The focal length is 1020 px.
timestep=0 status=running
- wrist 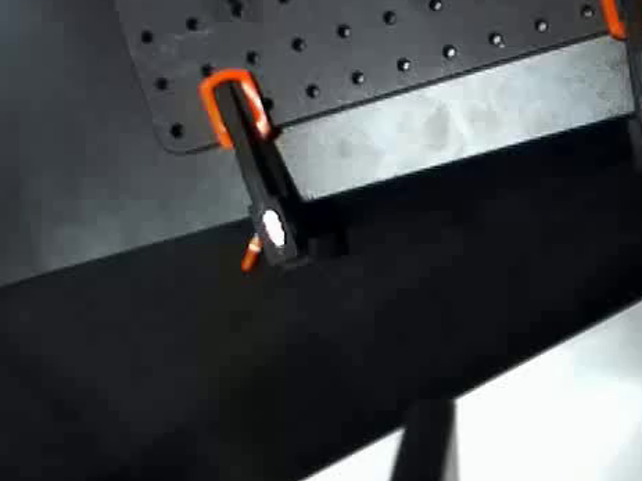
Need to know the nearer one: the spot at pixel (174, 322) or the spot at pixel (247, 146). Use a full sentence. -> Depth-wise, of the spot at pixel (174, 322) and the spot at pixel (247, 146), the nearer is the spot at pixel (247, 146).
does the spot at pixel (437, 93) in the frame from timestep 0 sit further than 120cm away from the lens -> No
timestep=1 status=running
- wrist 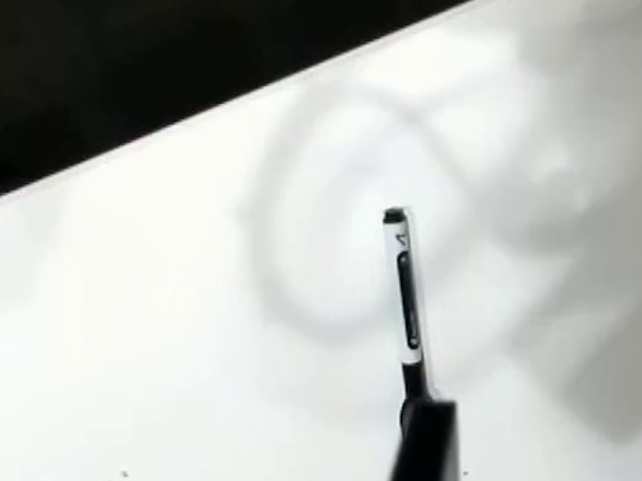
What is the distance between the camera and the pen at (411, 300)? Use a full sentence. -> The pen at (411, 300) is at a depth of 48.6cm.
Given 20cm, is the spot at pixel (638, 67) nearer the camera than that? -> No
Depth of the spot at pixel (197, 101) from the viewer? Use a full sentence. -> Relative to the camera, the spot at pixel (197, 101) sits at a depth of 124.2cm.
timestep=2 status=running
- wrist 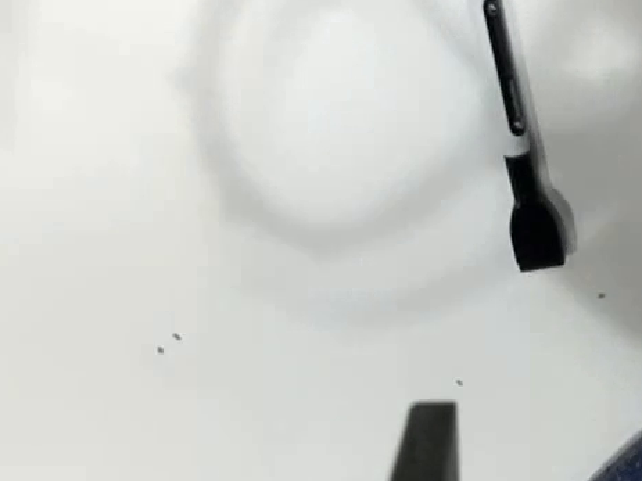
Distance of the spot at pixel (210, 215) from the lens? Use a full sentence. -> The distance from the camera to the spot at pixel (210, 215) comes out to 40.0cm.
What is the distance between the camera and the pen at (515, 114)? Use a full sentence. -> In this image, the depth of the pen at (515, 114) is roughly 35.7cm.
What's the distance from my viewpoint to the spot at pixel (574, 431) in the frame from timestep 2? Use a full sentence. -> The camera sees the spot at pixel (574, 431) in the frame from timestep 2 at a depth of 41.9cm.
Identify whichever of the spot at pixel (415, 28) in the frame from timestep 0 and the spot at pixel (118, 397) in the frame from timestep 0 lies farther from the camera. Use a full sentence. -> Between the spot at pixel (415, 28) in the frame from timestep 0 and the spot at pixel (118, 397) in the frame from timestep 0, the object deeper in the scene is the spot at pixel (118, 397) in the frame from timestep 0.
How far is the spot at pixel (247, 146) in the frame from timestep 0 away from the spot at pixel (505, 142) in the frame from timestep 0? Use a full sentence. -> The vector from the spot at pixel (247, 146) in the frame from timestep 0 to the spot at pixel (505, 142) in the frame from timestep 0 has a length of 14.2cm.
